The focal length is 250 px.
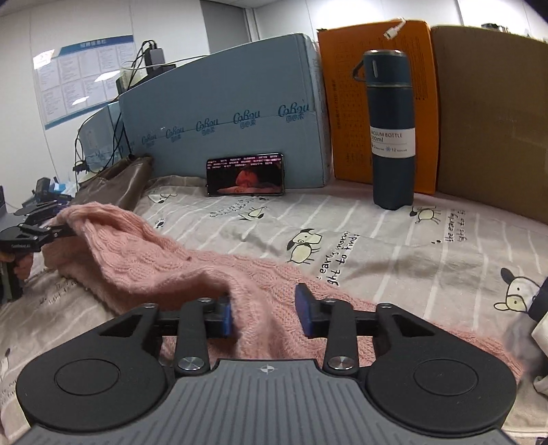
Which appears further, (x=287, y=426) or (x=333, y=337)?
(x=333, y=337)

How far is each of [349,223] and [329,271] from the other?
0.11m

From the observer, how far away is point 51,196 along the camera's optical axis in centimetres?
67.9

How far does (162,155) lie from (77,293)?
0.36 m

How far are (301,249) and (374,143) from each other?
184 millimetres

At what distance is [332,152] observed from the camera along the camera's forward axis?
434mm

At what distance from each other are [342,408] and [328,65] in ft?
1.43

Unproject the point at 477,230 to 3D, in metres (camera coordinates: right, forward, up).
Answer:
(0.267, 0.243, -0.002)

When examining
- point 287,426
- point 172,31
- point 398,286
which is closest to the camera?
point 287,426

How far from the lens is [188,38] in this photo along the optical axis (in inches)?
92.12

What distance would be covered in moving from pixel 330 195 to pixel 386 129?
0.461 feet

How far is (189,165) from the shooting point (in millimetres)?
508

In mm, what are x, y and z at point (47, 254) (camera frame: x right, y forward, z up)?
(-310, 262, -35)

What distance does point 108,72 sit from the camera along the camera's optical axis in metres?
1.74

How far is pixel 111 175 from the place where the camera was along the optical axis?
526 mm

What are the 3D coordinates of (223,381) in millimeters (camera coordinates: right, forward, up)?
(-10, 52, -35)

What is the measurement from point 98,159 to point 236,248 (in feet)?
2.40

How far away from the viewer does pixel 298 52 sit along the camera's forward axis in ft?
1.07

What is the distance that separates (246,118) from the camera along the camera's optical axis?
414mm

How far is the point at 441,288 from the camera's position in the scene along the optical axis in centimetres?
18.3

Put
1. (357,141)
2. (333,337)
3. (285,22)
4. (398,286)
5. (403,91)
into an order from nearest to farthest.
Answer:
1. (333,337)
2. (398,286)
3. (403,91)
4. (357,141)
5. (285,22)

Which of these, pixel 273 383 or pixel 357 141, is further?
pixel 357 141

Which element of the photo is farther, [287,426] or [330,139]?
[330,139]
